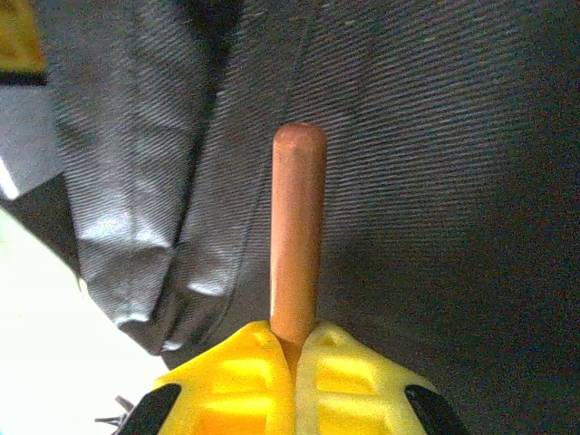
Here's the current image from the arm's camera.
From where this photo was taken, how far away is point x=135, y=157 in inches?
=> 4.8
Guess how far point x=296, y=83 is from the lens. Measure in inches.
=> 3.9
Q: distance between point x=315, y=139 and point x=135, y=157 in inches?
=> 3.2
